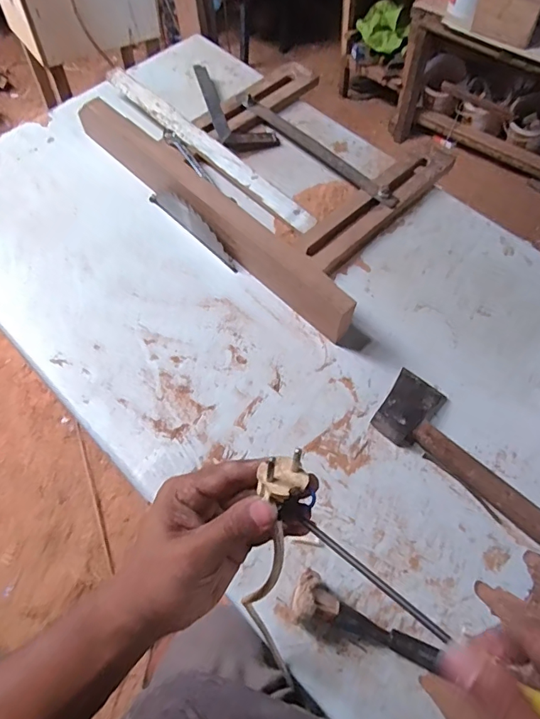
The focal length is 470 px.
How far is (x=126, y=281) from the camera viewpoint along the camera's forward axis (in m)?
0.771

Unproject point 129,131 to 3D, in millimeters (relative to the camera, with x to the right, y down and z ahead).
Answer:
(-234, -380, 785)

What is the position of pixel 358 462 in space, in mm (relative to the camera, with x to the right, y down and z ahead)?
(122, 141, 650)

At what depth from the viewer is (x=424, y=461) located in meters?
0.650

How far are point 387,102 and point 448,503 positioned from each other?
2152mm

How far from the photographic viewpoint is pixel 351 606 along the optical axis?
56.9 centimetres

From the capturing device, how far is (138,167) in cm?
80.5

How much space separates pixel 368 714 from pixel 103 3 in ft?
6.609

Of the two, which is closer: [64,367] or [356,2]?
[64,367]

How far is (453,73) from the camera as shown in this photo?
182.3 centimetres

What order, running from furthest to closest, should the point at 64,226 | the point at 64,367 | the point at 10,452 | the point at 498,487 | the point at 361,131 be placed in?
the point at 361,131 → the point at 10,452 → the point at 64,226 → the point at 64,367 → the point at 498,487

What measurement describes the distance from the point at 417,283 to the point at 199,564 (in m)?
0.618

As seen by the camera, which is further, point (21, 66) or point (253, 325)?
point (21, 66)

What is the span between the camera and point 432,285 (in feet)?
2.543

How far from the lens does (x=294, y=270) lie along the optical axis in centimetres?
64.5

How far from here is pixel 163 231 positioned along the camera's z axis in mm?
815

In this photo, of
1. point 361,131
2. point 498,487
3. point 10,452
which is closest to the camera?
point 498,487

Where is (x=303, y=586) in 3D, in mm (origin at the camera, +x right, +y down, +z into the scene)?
(39, 262, 544)

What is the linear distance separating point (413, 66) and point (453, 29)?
0.717ft

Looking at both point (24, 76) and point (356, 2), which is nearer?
point (356, 2)

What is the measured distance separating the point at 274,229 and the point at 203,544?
64.2 centimetres

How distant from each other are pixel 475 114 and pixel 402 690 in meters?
2.000

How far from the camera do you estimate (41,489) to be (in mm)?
1349
